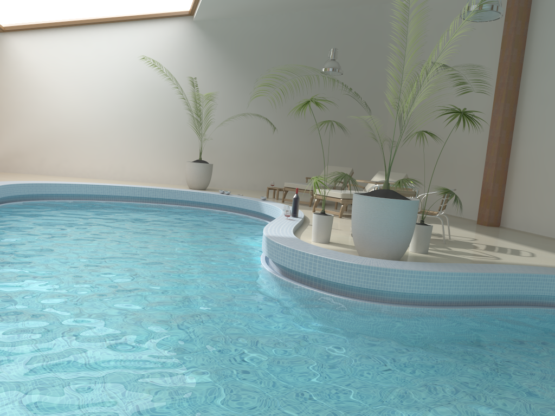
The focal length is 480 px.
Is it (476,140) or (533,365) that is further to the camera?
(476,140)

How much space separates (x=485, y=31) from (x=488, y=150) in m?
2.71

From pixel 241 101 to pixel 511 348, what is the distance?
10.3 m

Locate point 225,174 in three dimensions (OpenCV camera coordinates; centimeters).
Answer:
(-137, -90, 1274)

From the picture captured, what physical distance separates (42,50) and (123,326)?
1026 centimetres

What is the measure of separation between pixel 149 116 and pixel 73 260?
7911mm

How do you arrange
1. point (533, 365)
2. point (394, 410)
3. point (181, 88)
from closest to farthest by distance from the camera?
point (394, 410) < point (533, 365) < point (181, 88)

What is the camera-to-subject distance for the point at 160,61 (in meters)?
11.9

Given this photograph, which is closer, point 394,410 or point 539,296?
point 394,410

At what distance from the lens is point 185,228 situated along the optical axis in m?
7.30

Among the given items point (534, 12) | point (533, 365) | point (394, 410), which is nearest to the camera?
point (394, 410)

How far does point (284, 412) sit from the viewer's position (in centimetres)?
227

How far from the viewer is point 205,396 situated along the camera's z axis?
2342 mm

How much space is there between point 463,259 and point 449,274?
128cm

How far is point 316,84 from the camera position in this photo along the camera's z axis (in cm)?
1311

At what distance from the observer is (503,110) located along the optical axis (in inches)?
354

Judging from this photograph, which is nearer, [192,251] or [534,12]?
[192,251]

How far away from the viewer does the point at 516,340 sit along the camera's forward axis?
359cm

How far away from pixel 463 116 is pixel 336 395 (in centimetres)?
409

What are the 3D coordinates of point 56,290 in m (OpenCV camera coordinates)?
(-1.73, 0.65, 3.75)

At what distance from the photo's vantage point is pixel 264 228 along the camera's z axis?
5716 millimetres

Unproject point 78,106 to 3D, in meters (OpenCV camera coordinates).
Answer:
(-4.80, -2.45, 11.58)

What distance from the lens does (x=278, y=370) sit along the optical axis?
107 inches
